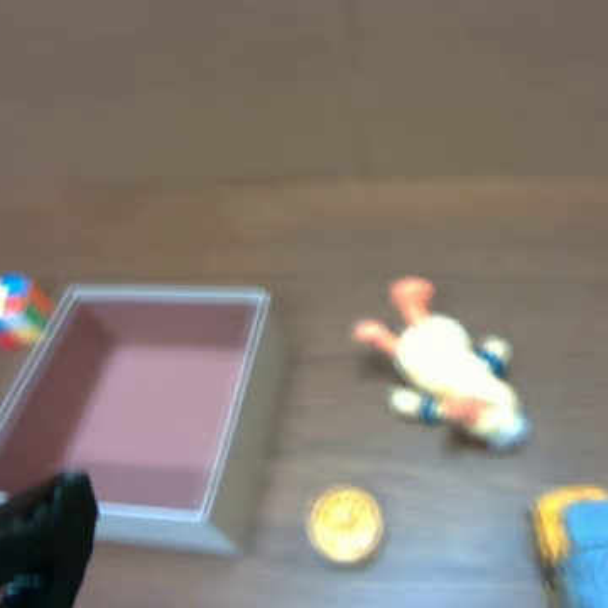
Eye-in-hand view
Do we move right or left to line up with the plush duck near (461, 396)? right
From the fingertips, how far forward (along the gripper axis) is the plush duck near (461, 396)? 295 mm
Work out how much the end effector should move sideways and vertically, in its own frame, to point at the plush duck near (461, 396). right: 90 mm, down: 178 mm
